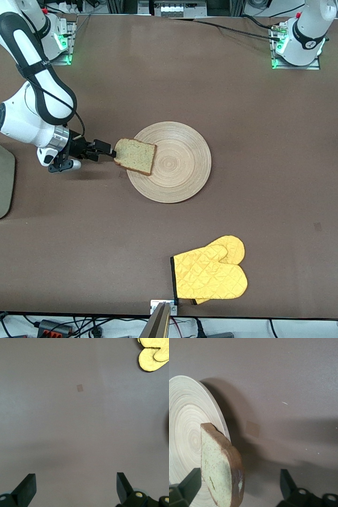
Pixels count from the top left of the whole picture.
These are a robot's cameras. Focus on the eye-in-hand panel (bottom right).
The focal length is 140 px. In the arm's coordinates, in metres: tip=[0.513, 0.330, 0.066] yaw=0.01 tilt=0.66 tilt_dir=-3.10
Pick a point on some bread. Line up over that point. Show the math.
Bread: pixel (220, 468)
Spot straight below the gripper: (270, 455)
Error right in the image ≈ -0.044 m
Error up in the image ≈ -0.009 m
Image right, in the arm's axes = (cos(yaw), sin(yaw)) = (cos(0.01), sin(0.01)) = (1.000, 0.010)
Image up, in the arm's axes = (-sin(yaw), cos(yaw)) = (-0.010, 1.000)
Move = error right × image right + error up × image up = -0.044 × (1.000, 0.010) + (-0.009) × (-0.010, 1.000) = (-0.044, -0.009) m
Goal = tip + move = (0.513, 0.330) + (-0.044, -0.009) = (0.469, 0.321) m
Distance to move = √((-0.044)² + (-0.009)²) = 0.045 m
Lined up before the move (within 0.02 m)? 0.045 ≥ 0.02, so no
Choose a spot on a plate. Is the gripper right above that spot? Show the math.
Plate: pixel (180, 426)
Spot straight below the gripper: (270, 455)
Error right in the image ≈ -0.263 m
Error up in the image ≈ 0.027 m
Image right, in the arm's axes = (cos(yaw), sin(yaw)) = (cos(0.01), sin(0.01)) = (1.000, 0.010)
Image up, in the arm's axes = (-sin(yaw), cos(yaw)) = (-0.010, 1.000)
Move = error right × image right + error up × image up = -0.263 × (1.000, 0.010) + 0.027 × (-0.010, 1.000) = (-0.263, 0.024) m
Goal = tip + move = (0.513, 0.330) + (-0.263, 0.024) = (0.250, 0.354) m
Distance to move = √((-0.263)² + 0.024²) = 0.264 m
Lined up (within 0.02 m)? 0.264 ≥ 0.02, so no
